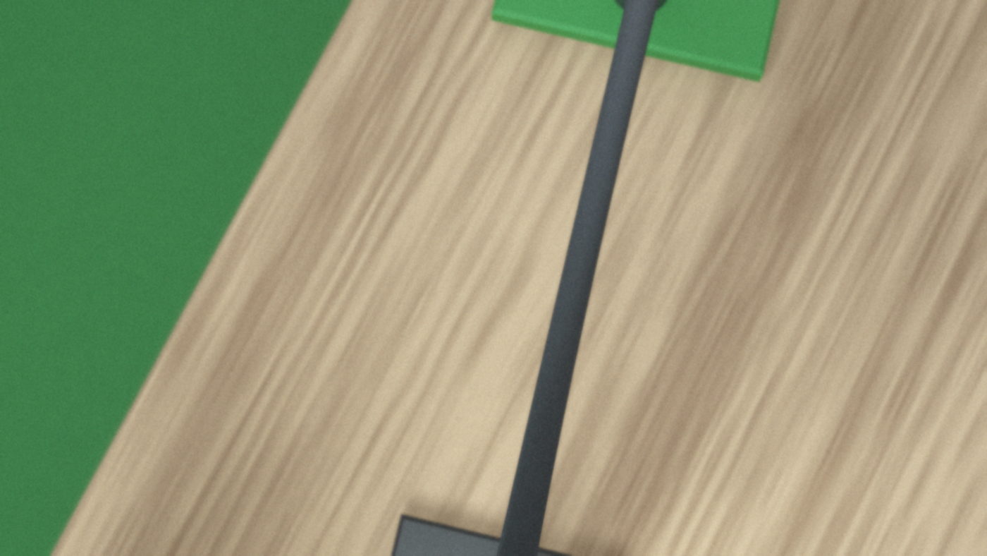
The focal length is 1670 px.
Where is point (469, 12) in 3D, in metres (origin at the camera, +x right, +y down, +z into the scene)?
(-0.010, -0.118, 0.739)

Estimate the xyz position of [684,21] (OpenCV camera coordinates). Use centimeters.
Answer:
(8.3, -11.1, 72.2)

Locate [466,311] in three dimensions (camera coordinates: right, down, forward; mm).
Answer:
(-12, 14, 720)

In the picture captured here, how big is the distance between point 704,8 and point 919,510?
0.766 ft

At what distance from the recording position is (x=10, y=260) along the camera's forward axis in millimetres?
1660

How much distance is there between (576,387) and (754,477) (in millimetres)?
85

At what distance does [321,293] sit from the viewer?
2.366 ft

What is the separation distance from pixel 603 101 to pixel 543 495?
0.512ft

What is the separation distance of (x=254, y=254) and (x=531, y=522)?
315 mm

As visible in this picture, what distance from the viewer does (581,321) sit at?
52.1 cm

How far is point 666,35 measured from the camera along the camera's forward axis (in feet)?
2.367

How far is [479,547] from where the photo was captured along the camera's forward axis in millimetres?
691

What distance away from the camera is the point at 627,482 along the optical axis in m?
0.709

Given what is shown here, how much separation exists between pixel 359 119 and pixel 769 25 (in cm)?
18.3

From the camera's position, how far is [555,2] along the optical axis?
2.374ft

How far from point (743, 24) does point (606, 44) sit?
2.35 inches

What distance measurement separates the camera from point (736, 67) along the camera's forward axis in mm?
721

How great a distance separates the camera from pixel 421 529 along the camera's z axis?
0.692m
